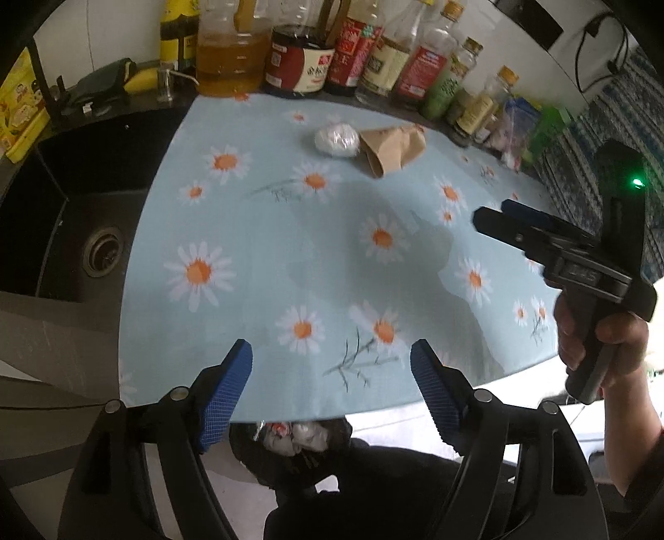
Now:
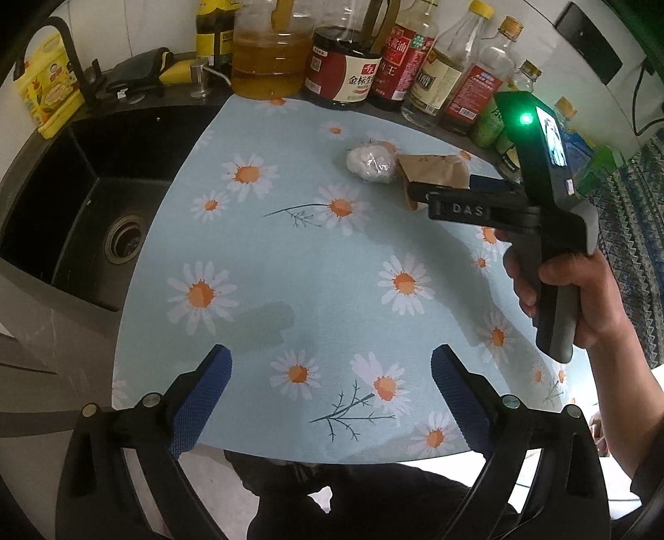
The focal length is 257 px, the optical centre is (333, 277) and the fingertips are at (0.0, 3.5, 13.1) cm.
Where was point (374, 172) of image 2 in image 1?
[341, 148]
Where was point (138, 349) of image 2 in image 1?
[142, 336]
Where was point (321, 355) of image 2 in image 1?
[321, 308]
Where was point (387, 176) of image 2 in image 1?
[353, 149]
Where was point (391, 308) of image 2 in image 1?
[375, 261]
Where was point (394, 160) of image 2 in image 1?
[358, 135]
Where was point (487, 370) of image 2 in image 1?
[472, 310]
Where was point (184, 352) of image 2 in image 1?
[190, 328]
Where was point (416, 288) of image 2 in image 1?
[393, 241]
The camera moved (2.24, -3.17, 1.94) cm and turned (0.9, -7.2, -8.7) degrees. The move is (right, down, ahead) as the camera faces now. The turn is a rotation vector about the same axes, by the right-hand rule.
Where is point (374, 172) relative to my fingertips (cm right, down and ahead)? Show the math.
In image 1: (341, 148)
Lens distortion: small
Without the rotation = (341, 148) rotated by (-0.9, 7.2, 8.7) degrees = (393, 156)
Disparity in x = 393 - 374 = 19 px
Pixels from centre = 393 - 333 = 60 px
Depth = (focal length * move right - pixels from centre * move ahead) / disparity = (257 * 2.24 - 60 * 1.94) / 19 = (575.68 - 116.4) / 19 = 459.28 / 19 = 24.2 cm
Right of the camera: about 4.2 cm
Down from the camera: about -10.6 cm
From the fingertips = (right, down, depth) - fingertips = (4.2, -10.6, 24.2) - (0.0, 3.5, 13.1) = (4.2, -14.1, 11.1) cm
Between the fingers? no
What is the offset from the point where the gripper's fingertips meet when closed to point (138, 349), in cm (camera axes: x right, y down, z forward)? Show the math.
In image 1: (142, 336)
Lens distortion: too large to triangulate
Depth by eye: about 16.6 cm
Right of the camera: about -16.6 cm
Down from the camera: about 6.2 cm
From the fingertips = (right, down, depth) - fingertips = (-16.6, 6.2, 16.6) - (0.0, 3.5, 13.1) = (-16.6, 2.7, 3.5) cm
Between the fingers? no
